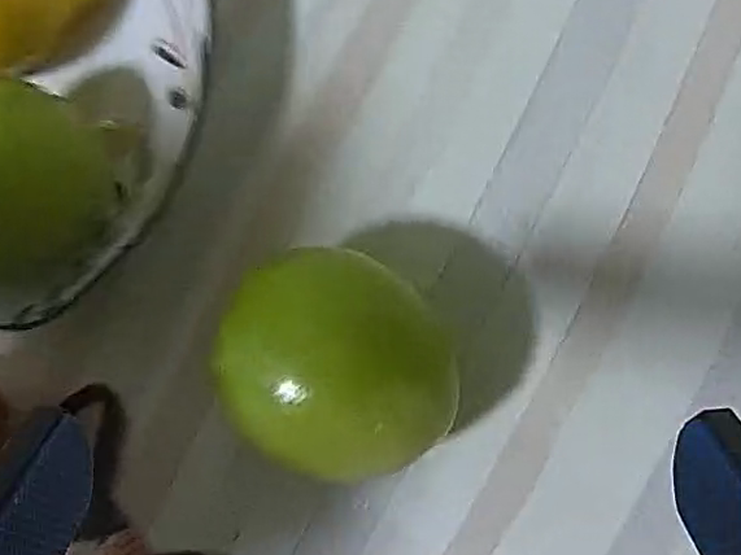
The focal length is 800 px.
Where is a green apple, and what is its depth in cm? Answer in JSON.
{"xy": [331, 361], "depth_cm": 17.6}
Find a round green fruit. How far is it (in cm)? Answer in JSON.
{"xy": [21, 191], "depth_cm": 20.8}
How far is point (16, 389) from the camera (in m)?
0.254
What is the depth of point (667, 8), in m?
0.220
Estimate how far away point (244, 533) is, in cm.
22.4
